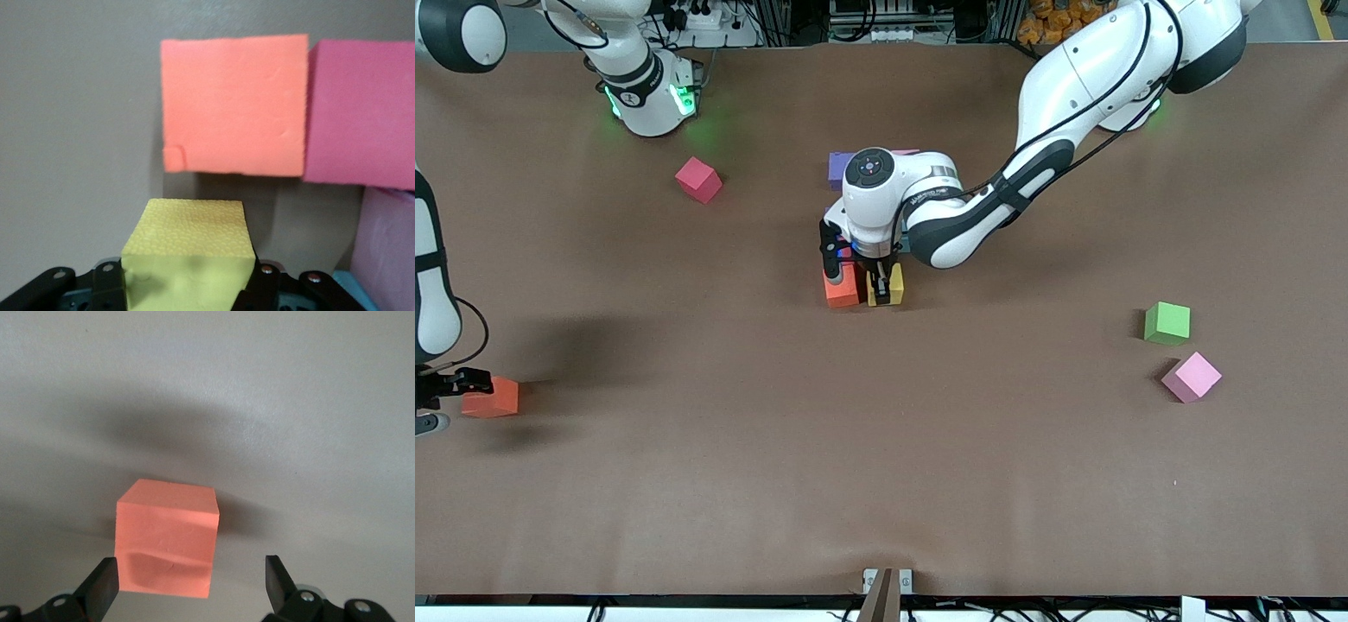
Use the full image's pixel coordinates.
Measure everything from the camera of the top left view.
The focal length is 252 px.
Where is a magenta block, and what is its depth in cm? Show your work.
Position in the image: (362, 117)
Opposite edges: (359, 183), (362, 41)
Size in pixels = sqrt((362 - 359)^2 + (183 - 41)^2) = 142 px
Physical size: about 5.8 cm
Distance from the camera = focal length * physical size / size in pixels = 252 * 5.8 / 142 = 10.3 cm
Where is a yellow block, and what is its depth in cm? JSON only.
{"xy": [188, 249], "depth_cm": 11.4}
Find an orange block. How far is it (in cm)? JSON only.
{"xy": [233, 103], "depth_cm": 10.8}
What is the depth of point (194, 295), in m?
0.114
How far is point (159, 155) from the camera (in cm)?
17.7
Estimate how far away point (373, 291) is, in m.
0.142
